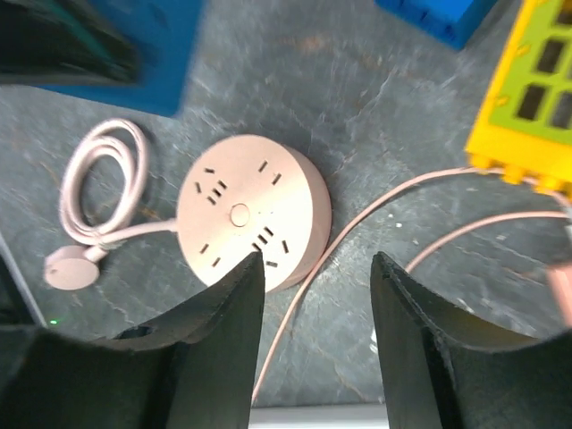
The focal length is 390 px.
how far from the blue cube socket at (448, 18) are the gripper tips right now
A rough figure will do. Tell me briefly.
Answer: The distance separating the blue cube socket at (448, 18) from the fingertips is 0.14 m.
